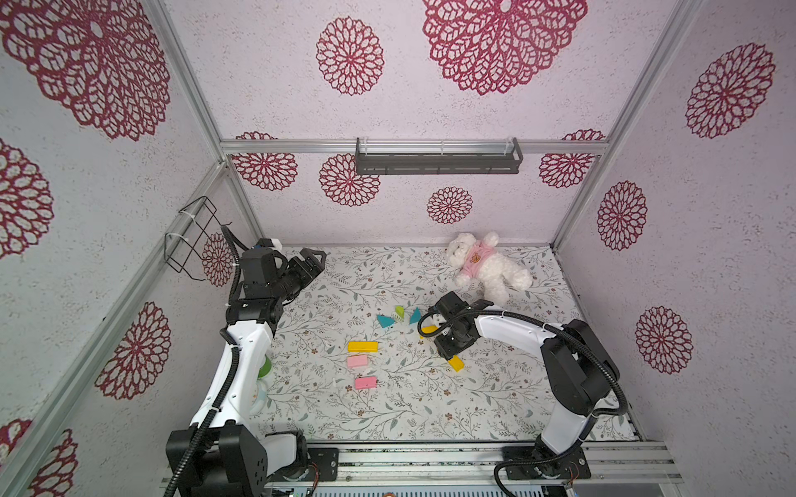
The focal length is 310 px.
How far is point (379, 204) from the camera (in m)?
1.137
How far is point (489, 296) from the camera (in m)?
1.009
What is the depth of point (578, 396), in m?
0.482
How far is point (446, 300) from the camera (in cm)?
76.3
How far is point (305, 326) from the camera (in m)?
1.014
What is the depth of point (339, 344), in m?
0.970
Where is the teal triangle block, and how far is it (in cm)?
(386, 322), 102.2 cm
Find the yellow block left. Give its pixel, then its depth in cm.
(355, 346), 95.5 cm
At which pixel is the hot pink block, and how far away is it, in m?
(371, 383), 0.880 m
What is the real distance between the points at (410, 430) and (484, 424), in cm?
19.9
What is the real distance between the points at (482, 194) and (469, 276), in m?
0.301
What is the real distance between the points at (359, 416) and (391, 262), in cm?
56.6
